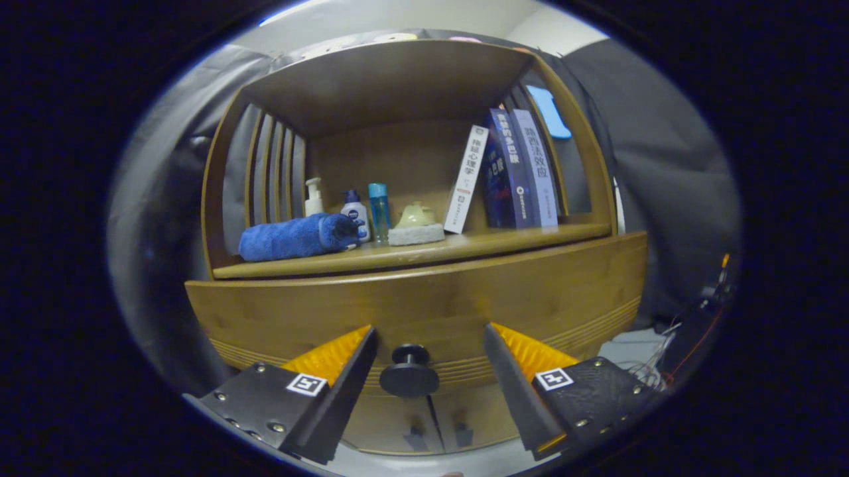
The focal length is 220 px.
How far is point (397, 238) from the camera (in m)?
0.269
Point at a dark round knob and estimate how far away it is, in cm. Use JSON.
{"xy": [408, 378], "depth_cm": 11.5}
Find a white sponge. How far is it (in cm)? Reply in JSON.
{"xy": [420, 234], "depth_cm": 26.7}
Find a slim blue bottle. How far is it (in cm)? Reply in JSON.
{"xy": [375, 187], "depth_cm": 44.5}
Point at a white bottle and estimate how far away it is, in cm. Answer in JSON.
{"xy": [355, 209], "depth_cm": 46.5}
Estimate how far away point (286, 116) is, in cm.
33.6
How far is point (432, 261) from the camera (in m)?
0.198
